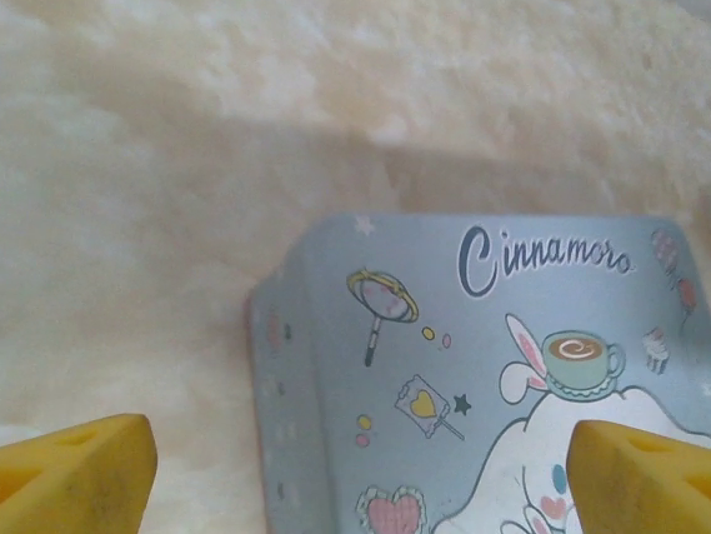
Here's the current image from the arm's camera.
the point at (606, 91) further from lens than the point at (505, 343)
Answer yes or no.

Yes

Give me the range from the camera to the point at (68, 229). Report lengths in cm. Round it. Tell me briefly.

The point at (68, 229) sits 17 cm from the camera.

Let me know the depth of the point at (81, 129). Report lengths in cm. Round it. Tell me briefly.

The point at (81, 129) has a depth from the camera of 18 cm.

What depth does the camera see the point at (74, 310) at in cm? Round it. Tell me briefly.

The camera is separated from the point at (74, 310) by 17 cm.

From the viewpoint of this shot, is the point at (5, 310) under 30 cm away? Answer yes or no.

Yes

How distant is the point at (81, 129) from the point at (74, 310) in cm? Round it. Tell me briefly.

A string stretched from the point at (74, 310) to the point at (81, 129) would measure 7 cm.

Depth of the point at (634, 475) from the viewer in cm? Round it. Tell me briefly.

From the lens, the point at (634, 475) is about 7 cm away.

